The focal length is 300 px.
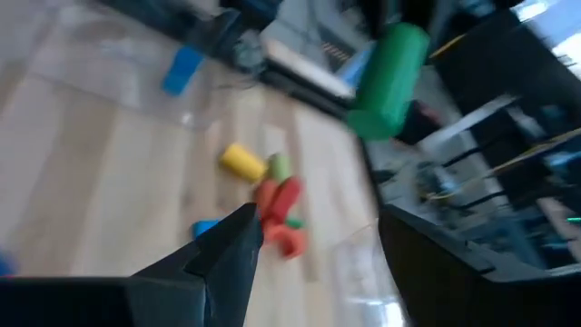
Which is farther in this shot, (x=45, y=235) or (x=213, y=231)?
(x=45, y=235)

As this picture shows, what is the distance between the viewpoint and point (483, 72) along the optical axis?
3201mm

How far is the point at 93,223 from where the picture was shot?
280 mm

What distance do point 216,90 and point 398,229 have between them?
1.473 feet

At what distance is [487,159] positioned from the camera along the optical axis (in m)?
2.67

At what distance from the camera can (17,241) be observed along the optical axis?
240 mm

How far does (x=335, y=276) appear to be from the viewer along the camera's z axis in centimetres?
44.7

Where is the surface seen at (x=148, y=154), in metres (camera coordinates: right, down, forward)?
(-0.175, -0.013, 0.351)

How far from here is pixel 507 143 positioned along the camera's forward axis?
8.287ft

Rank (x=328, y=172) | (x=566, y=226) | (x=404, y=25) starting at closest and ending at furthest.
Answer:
(x=404, y=25) < (x=328, y=172) < (x=566, y=226)

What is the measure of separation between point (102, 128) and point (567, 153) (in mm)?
2822

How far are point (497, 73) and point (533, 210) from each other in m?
1.56

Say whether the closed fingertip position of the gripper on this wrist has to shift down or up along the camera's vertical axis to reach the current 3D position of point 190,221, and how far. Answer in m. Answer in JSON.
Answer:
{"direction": "down", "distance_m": 0.045}

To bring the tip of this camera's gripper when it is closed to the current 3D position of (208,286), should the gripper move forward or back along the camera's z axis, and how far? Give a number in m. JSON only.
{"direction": "back", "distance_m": 0.051}

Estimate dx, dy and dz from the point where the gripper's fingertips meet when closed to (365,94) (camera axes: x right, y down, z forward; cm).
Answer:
(2.6, -5.6, 4.4)

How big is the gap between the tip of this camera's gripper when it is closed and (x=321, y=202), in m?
0.41

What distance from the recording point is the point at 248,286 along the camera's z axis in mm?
91

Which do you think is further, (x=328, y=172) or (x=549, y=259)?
(x=549, y=259)

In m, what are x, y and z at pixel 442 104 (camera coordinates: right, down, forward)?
(1.729, -0.731, 3.469)

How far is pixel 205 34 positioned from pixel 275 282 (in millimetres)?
403

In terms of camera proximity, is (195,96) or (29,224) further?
(195,96)

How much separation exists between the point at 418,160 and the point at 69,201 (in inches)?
126.69

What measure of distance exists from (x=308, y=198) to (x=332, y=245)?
86 mm

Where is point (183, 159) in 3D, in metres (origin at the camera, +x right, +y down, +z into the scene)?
(-0.144, -0.009, 0.380)

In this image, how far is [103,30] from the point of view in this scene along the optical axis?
0.40 meters

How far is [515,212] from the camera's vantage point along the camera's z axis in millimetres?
2347

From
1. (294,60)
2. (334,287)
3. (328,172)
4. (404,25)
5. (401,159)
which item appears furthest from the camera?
(401,159)
